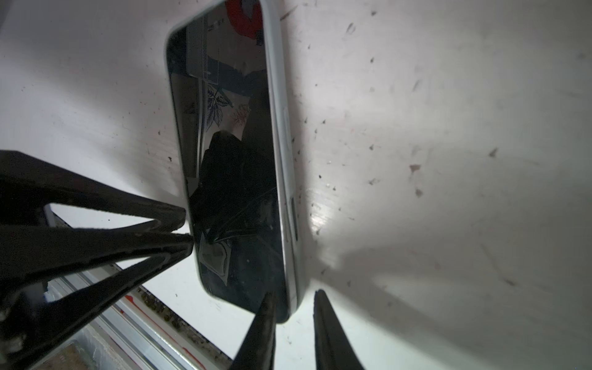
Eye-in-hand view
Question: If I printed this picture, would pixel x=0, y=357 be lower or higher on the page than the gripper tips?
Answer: lower

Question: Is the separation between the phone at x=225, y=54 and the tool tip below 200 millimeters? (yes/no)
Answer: yes

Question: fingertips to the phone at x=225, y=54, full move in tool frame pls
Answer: 31 millimeters to the left; 93 millimeters up; 50 millimeters forward

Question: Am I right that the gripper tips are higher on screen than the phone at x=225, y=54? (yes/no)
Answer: no

